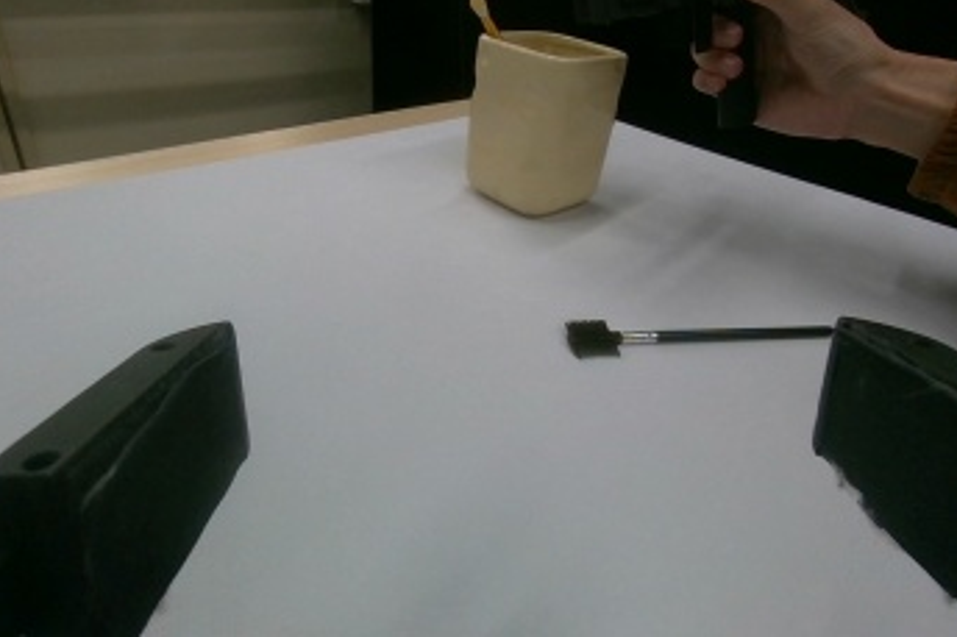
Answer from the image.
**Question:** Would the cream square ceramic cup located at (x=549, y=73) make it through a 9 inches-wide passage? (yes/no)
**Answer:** Yes.

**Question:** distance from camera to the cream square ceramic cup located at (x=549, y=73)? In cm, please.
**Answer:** 37.2 centimeters.

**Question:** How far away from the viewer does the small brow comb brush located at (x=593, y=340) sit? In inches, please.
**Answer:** 12.1 inches.

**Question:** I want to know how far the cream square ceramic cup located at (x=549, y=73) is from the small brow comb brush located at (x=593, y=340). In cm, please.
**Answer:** 17.4 centimeters.

